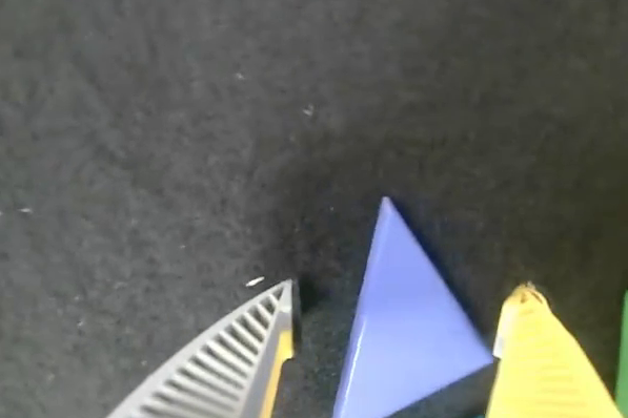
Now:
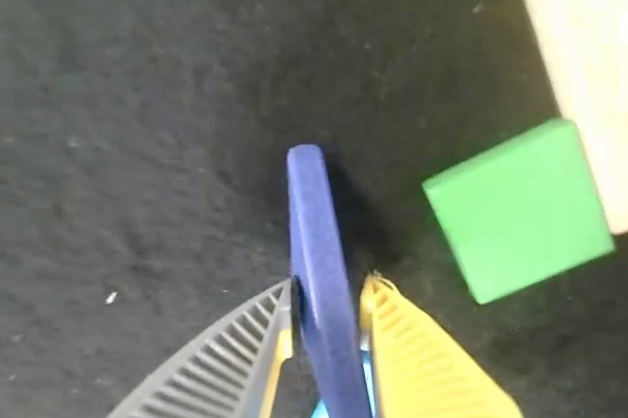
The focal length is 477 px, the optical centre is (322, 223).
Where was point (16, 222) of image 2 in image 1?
[185, 158]
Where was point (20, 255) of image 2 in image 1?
[167, 195]
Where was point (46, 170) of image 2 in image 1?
[253, 118]
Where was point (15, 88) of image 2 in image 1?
[270, 19]
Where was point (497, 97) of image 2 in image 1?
out of view
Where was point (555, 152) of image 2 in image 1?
out of view
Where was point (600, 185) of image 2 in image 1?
out of view
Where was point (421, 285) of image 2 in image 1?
hidden
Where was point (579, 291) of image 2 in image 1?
out of view
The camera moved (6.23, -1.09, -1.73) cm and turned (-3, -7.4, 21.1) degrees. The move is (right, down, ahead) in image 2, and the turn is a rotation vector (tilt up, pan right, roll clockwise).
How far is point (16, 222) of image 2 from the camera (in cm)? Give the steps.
Same point in image 1: (185, 158)
Lens distortion: small
With the camera's turn undone = (185, 158) rotated by (3, 7.4, -21.1) degrees = (230, 177)
Disparity in x = 230 - 16 = 214 px
Pixels from centre = 230 - 322 = -92 px
Depth = (focal length × move right - pixels from centre × move ahead) / disparity = (477 × 6.23 - (-92) × (-1.73)) / 214 = (2971.71 - 159.16) / 214 = 2812.55 / 214 = 13.1 cm
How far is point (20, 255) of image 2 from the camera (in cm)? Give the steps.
Same point in image 1: (167, 195)
Lens distortion: small
With the camera's turn undone = (167, 195) rotated by (3, 7.4, -21.1) degrees = (227, 217)
Disparity in x = 227 - 20 = 207 px
Pixels from centre = 227 - 322 = -95 px
Depth = (focal length × move right - pixels from centre × move ahead) / disparity = (477 × 6.23 - (-95) × (-1.73)) / 207 = (2971.71 - 164.35) / 207 = 2807.36 / 207 = 13.6 cm
